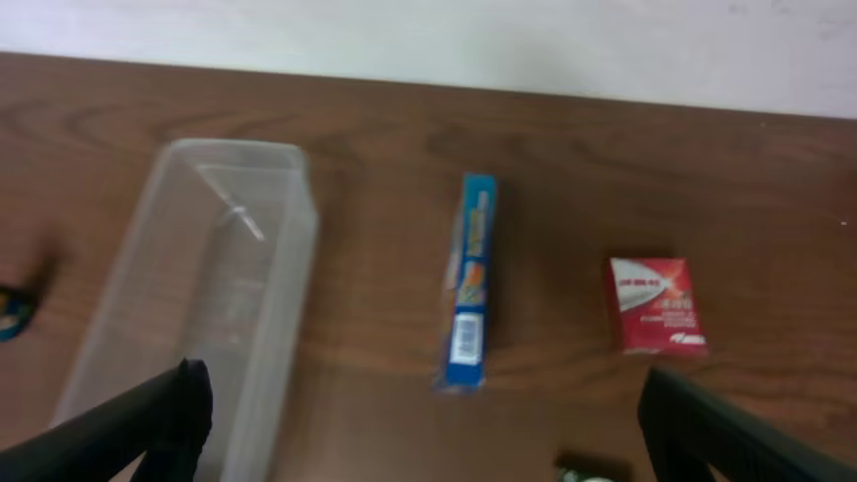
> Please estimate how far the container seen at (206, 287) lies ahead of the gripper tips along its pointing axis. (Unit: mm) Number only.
306
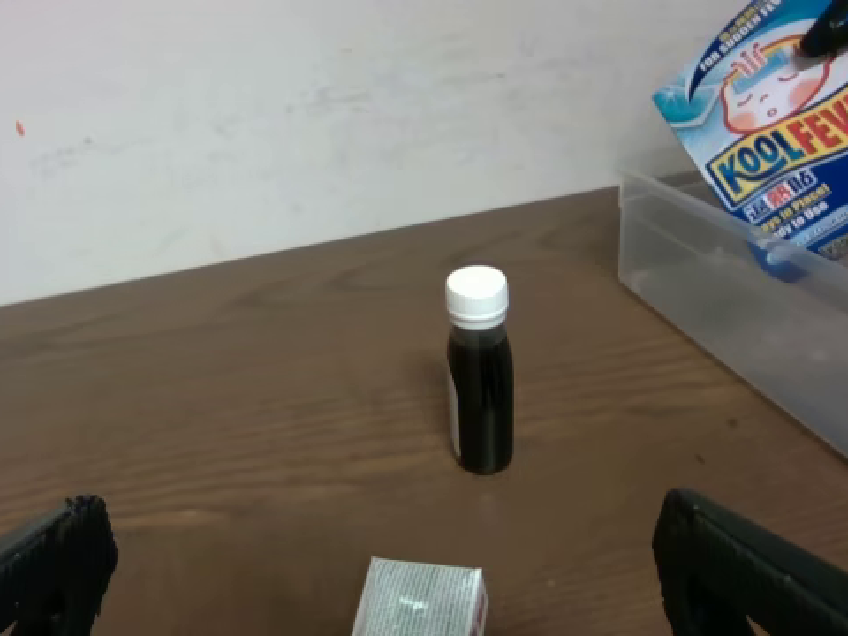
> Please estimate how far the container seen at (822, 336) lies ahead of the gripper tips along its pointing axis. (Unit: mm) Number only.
184
